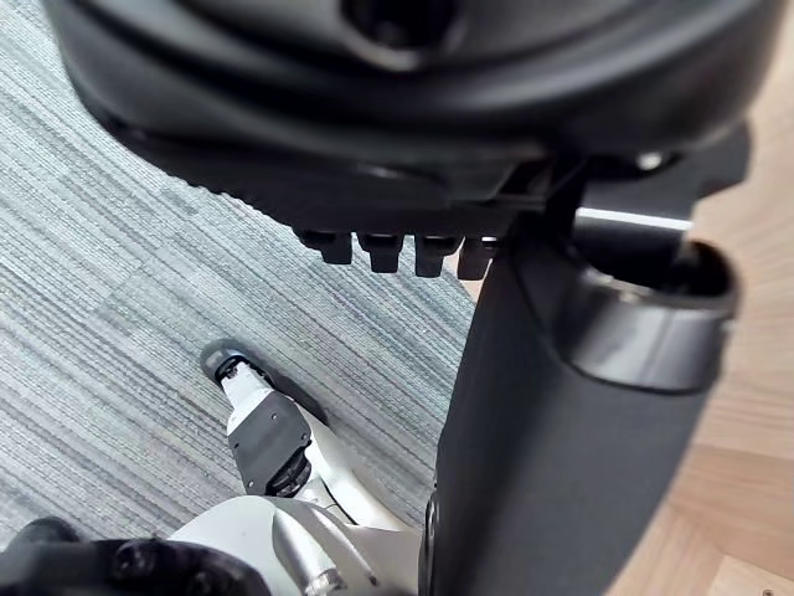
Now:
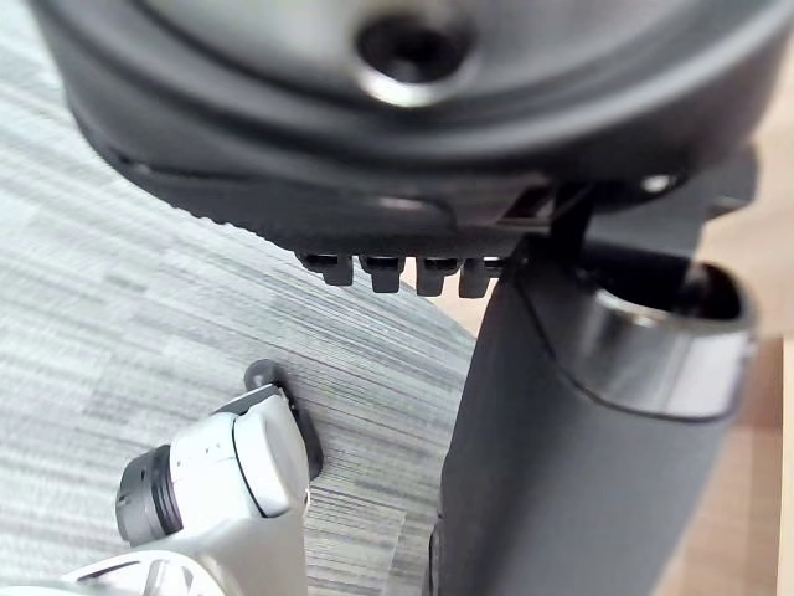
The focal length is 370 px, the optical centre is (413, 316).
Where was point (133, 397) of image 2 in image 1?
[144, 312]
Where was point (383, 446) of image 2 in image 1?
[378, 456]
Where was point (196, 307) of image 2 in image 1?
[233, 243]
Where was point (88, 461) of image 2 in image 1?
[83, 359]
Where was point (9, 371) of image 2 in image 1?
[44, 250]
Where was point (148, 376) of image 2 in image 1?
[164, 296]
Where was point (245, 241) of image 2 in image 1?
hidden
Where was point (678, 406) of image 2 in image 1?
moved
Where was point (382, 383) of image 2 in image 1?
[398, 385]
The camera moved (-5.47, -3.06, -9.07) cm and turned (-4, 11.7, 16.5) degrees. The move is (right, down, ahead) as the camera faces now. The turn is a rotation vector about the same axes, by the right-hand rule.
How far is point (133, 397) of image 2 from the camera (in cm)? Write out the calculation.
Same point in image 1: (144, 312)
Lens distortion: small
Corrected for the turn = (144, 312) rotated by (4, -11.7, -16.5) degrees = (18, 387)
Parallax in x = 18 - 133 = -115 px
Pixels from centre = 18 - 413 = -395 px
Depth = (focal length · move right - pixels from centre · move ahead) / parallax = (370 · (-5.47) - (-395) · (-9.07)) / (-115) = (-2023.9 - 3582.65) / (-115) = -5606.55 / (-115) = 48.8 cm
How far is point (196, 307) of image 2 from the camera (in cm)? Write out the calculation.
Same point in image 1: (233, 243)
Lens distortion: small
Corrected for the turn = (233, 243) rotated by (4, -11.7, -16.5) degrees = (105, 279)
Parallax in x = 105 - 196 = -91 px
Pixels from centre = 105 - 413 = -308 px
Depth = (focal length · move right - pixels from centre · move ahead) / parallax = (370 · (-5.47) - (-308) · (-9.07)) / (-91) = (-2023.9 - 2793.56) / (-91) = -4817.46 / (-91) = 52.9 cm
